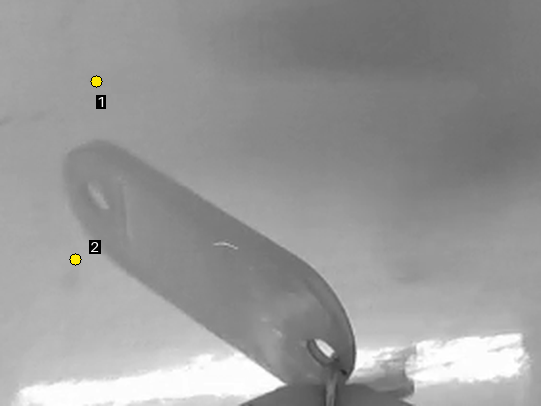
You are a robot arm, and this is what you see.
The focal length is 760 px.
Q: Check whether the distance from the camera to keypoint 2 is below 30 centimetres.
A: Yes.
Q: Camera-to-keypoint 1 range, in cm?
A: 14.9 centimetres.
